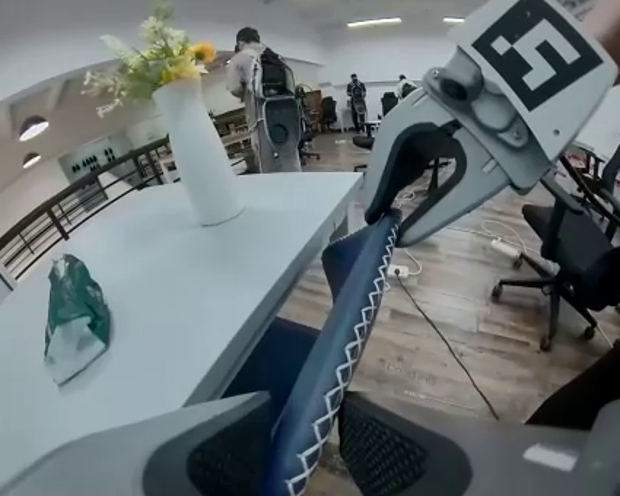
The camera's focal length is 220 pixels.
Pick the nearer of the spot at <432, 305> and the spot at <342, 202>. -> spot at <342, 202>
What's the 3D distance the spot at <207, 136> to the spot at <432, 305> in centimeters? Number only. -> 120.5
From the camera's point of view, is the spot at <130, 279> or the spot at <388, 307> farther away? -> spot at <388, 307>
